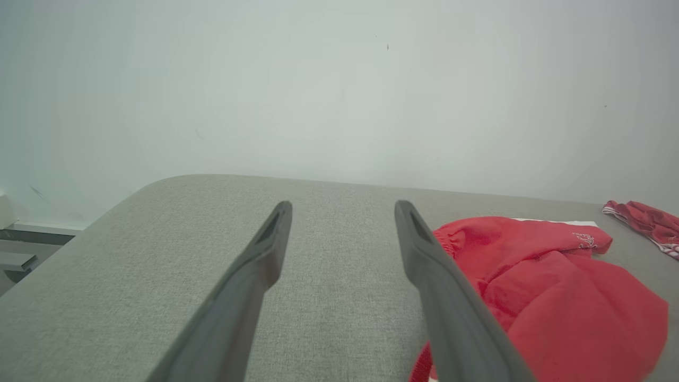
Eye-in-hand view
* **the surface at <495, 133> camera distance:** 630 mm.
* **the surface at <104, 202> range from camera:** 659 mm.
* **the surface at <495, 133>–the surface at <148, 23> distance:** 811 mm.
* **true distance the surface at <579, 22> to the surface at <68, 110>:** 1166 mm.
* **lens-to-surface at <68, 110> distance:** 552 mm.
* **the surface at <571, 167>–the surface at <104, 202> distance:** 1273 mm.
